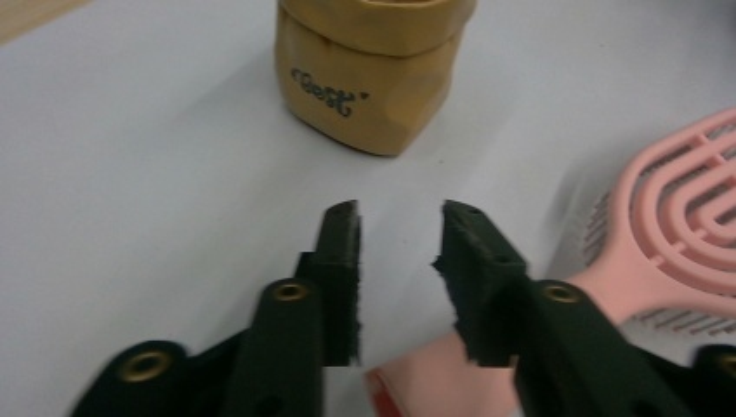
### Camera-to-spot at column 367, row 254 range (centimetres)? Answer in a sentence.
The spot at column 367, row 254 lies at roughly 15.9 centimeters from the camera.

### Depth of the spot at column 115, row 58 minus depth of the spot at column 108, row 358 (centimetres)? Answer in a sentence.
The depth offset of the spot at column 115, row 58 relative to the spot at column 108, row 358 is 8.2 centimeters.

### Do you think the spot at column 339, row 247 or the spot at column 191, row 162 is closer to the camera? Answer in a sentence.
Weighing the spot at column 339, row 247 against the spot at column 191, row 162 for camera distance, the nearer is the spot at column 339, row 247.

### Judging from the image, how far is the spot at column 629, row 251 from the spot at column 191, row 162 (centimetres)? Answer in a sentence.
The Euclidean distance from the spot at column 629, row 251 to the spot at column 191, row 162 measures 18.8 centimeters.

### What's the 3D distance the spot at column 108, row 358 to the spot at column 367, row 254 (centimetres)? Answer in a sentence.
The spot at column 367, row 254 lies at a distance from the spot at column 108, row 358 of about 10.2 centimeters.

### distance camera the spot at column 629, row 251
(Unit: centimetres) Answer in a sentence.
The distance from the camera to the spot at column 629, row 251 is 13.6 centimeters.

